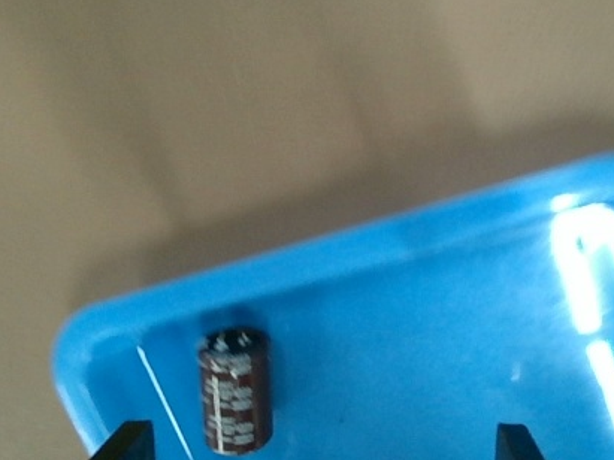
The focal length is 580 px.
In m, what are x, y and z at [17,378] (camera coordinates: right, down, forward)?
(-0.141, 0.073, 0.296)

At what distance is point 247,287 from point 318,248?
31 millimetres

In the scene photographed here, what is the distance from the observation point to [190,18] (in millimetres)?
226

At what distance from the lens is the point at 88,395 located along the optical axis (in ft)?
0.819

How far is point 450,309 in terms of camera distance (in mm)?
230

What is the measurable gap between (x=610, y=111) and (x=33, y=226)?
0.244m

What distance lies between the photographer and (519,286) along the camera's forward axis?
221 millimetres

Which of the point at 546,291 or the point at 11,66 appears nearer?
the point at 546,291

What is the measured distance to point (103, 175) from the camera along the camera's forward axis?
253mm

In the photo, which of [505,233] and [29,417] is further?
[29,417]

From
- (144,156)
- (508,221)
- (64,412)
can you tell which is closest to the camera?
(508,221)

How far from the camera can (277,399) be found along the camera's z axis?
260 mm

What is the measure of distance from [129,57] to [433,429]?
199 mm

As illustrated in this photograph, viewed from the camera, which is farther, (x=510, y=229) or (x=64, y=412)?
(x=64, y=412)

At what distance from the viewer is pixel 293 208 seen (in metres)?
0.238

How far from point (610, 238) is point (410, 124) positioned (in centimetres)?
8.7

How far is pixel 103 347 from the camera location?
0.802 feet

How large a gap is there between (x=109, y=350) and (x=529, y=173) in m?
0.184

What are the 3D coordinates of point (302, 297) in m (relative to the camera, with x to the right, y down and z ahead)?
(-0.001, 0.028, 0.243)

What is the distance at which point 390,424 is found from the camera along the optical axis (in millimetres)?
251

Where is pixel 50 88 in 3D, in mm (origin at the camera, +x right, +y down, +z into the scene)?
(-104, -58, 247)

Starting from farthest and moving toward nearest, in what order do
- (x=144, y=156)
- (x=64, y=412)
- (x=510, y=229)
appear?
(x=64, y=412), (x=144, y=156), (x=510, y=229)
